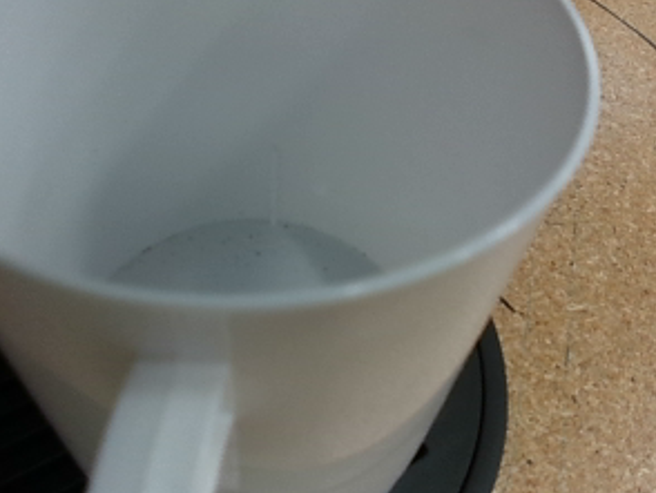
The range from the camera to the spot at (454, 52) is 9.7cm.
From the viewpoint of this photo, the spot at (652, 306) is 19.2cm away.
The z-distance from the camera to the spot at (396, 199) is 12.2cm.
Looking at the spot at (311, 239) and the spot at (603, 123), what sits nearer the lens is the spot at (311, 239).
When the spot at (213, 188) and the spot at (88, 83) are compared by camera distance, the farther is the spot at (213, 188).
